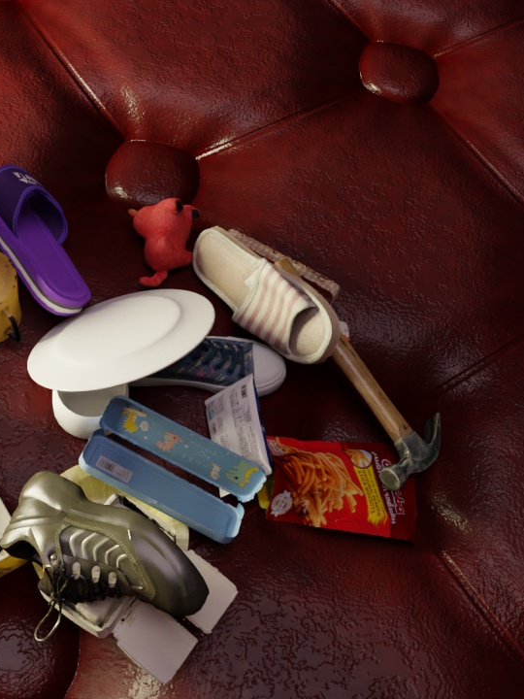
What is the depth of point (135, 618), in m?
0.954
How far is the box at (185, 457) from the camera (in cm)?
104.0
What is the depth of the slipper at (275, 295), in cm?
117.4
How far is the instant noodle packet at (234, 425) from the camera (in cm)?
111.3
